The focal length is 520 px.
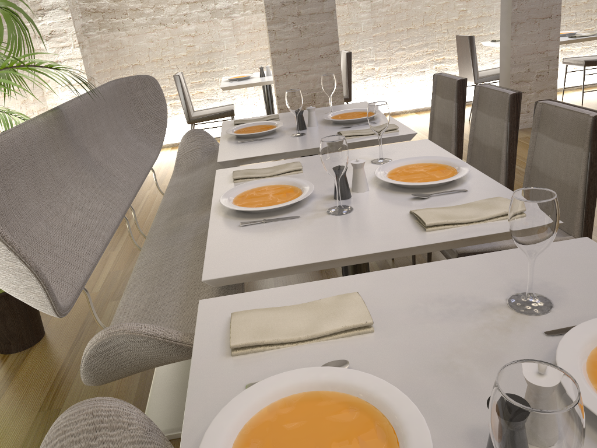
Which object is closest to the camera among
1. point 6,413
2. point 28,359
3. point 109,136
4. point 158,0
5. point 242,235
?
point 242,235

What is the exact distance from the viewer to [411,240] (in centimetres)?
134

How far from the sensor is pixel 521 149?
14.9ft

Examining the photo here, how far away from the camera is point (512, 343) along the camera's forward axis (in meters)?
0.90

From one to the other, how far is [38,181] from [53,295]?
0.69 meters

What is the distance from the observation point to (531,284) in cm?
99

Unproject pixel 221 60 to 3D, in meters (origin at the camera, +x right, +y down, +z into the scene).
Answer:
(-0.91, -1.66, 6.05)

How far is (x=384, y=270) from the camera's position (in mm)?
1204

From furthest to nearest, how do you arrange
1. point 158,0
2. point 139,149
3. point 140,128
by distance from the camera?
point 158,0
point 140,128
point 139,149

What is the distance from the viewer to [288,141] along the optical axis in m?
2.55

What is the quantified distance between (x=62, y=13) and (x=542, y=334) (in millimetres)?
4582

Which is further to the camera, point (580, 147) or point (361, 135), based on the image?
point (361, 135)

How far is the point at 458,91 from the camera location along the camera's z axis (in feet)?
9.25

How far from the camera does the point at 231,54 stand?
6.04m

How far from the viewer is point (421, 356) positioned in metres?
0.90

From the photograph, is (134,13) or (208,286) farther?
(134,13)

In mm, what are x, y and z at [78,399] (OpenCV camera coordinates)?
(-885, 794, 2077)

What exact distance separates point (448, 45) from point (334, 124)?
4143mm

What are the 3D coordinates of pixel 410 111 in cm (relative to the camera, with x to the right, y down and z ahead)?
(141, -114, 651)

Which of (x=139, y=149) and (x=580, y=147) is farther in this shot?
(x=139, y=149)

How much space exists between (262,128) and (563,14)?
527cm

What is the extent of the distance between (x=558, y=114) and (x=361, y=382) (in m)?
1.56

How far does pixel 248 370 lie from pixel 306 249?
49 cm
